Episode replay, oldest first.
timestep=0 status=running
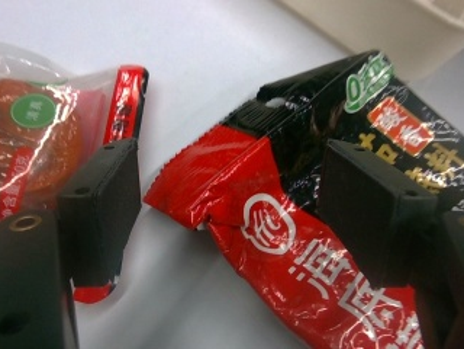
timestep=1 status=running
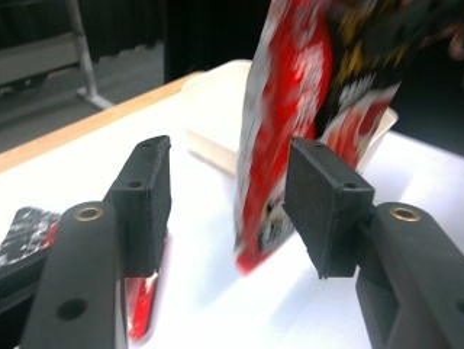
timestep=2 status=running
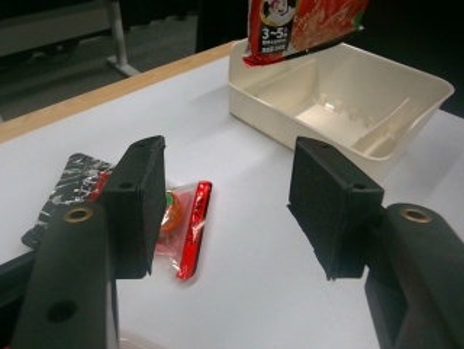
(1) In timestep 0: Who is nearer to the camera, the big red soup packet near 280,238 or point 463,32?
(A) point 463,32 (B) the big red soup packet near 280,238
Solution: (B) the big red soup packet near 280,238
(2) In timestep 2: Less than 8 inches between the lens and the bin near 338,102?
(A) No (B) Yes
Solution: (A) No
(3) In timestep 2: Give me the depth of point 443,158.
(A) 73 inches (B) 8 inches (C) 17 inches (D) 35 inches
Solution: (C) 17 inches
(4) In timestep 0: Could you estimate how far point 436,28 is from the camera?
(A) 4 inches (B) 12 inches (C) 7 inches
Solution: (C) 7 inches
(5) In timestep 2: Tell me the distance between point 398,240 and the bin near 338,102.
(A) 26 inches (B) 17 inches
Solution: (B) 17 inches
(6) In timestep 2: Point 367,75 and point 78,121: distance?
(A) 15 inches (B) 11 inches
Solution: (A) 15 inches
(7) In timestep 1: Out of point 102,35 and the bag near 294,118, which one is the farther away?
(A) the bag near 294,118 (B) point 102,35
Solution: (B) point 102,35
